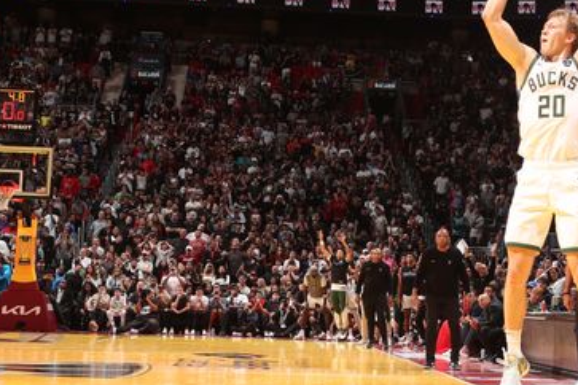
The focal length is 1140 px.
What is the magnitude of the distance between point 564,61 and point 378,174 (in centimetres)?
2443

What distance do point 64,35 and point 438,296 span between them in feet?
83.2

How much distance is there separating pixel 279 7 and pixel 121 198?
36.1ft

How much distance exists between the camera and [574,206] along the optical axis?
732cm

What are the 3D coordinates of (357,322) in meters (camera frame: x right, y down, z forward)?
(1.45, 2.73, 24.21)

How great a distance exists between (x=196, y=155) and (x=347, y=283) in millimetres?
9071

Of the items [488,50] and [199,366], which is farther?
[488,50]

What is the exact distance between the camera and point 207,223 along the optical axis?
28.5 m

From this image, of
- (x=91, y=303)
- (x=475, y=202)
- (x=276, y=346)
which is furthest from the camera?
(x=475, y=202)

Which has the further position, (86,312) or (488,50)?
(488,50)

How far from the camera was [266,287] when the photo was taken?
82.7 ft

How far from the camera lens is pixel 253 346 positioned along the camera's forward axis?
1977 cm

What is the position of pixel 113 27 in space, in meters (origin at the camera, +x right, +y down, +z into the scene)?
(-5.96, -5.65, 39.48)

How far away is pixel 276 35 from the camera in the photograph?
40.2 m

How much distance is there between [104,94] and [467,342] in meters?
21.0

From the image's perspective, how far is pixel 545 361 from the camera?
15.0m

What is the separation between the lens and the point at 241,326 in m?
24.5

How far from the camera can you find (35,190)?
913 inches

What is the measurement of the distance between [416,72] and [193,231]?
13.2 metres

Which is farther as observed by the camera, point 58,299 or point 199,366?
point 58,299

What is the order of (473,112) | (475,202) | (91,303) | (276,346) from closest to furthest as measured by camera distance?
1. (276,346)
2. (91,303)
3. (475,202)
4. (473,112)

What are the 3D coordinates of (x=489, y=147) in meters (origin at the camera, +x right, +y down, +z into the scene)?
(6.01, -1.35, 33.90)

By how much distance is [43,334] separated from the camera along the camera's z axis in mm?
21615
